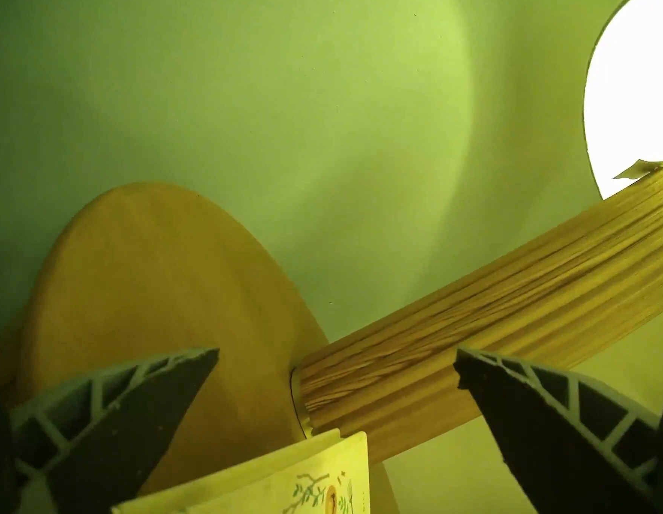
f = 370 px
The distance between the lens and point <508, 386> is 84 millimeters.
The straight-line distance between point <508, 386> and point <333, 124> is 485 millimeters.
The range from the camera to point <327, 160> is 558 millimeters.
